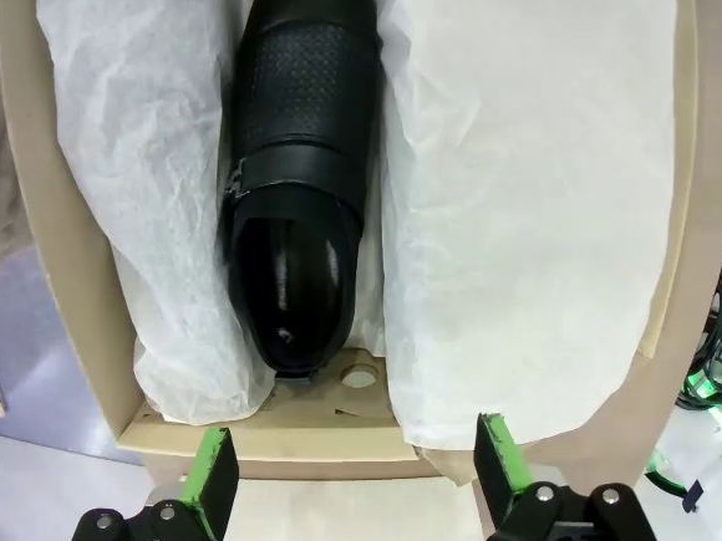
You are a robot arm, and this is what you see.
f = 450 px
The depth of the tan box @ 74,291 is 9.7 inches.
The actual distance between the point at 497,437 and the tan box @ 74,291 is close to 10.1 inches.
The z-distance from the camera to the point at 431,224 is 7.8 inches.
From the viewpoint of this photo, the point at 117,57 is 7.7 inches away.
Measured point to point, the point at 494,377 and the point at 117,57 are 10.8 inches apart.
